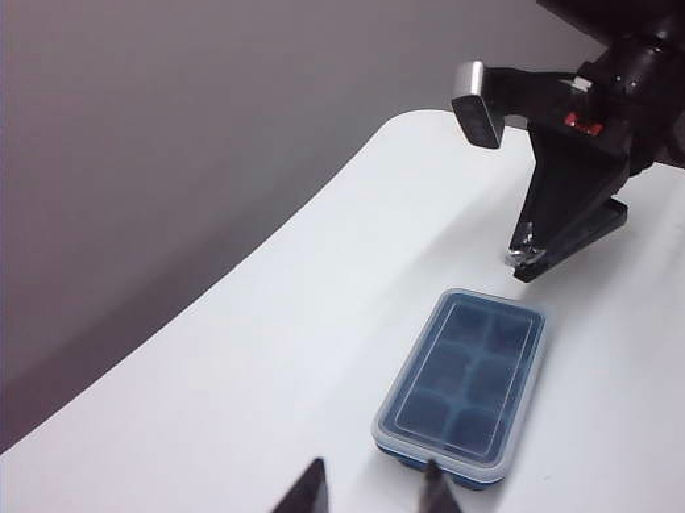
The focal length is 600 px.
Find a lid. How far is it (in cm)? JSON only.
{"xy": [453, 408], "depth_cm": 30.4}
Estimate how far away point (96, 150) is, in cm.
60.7
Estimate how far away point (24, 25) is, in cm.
51.2
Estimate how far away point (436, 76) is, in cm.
110.3
